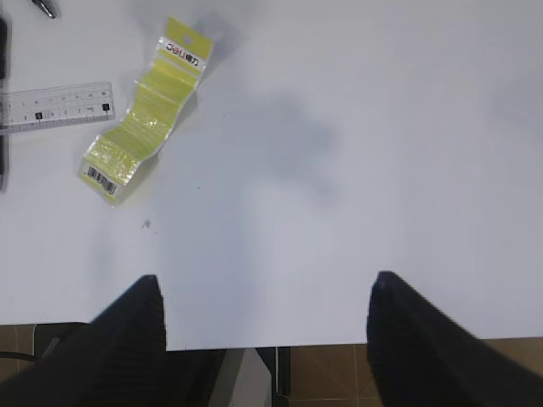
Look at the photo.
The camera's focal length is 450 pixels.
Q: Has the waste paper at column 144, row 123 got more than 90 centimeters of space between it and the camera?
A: No.
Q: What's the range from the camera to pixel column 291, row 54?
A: About 34.0 centimeters.
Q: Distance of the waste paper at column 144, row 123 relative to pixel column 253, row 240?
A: About 12.3 centimeters.
